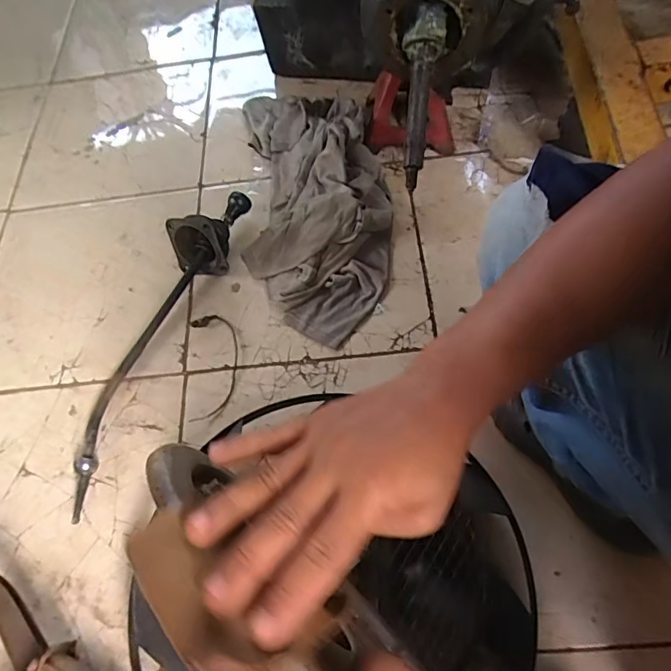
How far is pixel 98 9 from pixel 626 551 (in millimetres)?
1533

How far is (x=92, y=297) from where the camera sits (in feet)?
2.799

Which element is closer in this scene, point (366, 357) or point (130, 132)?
point (366, 357)

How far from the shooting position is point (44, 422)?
76.1 cm

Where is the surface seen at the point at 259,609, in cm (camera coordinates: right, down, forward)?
(-3.4, 12.1, 21.7)

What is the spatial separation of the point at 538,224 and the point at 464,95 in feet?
2.406

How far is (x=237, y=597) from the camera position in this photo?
0.723 ft

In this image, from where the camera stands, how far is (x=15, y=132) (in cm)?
103.9

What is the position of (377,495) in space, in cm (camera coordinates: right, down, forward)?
(2.1, 7.9, 24.3)

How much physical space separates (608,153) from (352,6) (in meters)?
0.504

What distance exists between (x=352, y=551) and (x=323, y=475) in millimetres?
40

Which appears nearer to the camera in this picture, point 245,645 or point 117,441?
point 245,645

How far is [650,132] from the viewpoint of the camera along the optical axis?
2.258ft

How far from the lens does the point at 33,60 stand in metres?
1.163

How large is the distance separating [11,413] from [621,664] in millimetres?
895

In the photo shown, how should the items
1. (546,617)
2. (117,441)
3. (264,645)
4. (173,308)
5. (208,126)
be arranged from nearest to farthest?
(264,645) < (546,617) < (117,441) < (173,308) < (208,126)

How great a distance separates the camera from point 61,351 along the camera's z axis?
0.810m

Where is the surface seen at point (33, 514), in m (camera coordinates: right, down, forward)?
(-0.432, 0.257, 0.700)

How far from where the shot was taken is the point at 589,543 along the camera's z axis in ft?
2.028

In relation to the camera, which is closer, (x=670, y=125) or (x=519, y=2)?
(x=670, y=125)

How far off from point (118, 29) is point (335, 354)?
3.297 feet

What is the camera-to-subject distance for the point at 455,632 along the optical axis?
1.681 feet

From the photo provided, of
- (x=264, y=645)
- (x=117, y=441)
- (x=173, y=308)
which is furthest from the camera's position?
(x=173, y=308)
